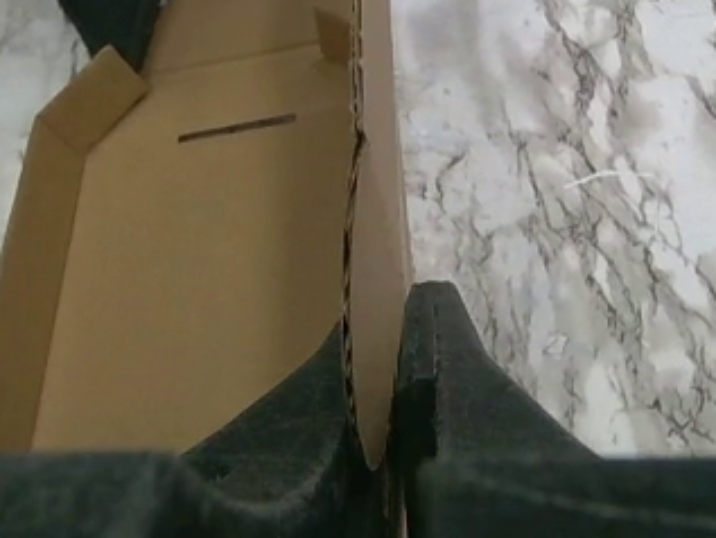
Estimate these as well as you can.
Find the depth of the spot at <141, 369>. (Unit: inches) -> 12.2 inches
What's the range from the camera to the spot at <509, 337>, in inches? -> 13.4 inches
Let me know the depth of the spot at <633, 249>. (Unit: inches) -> 14.1 inches
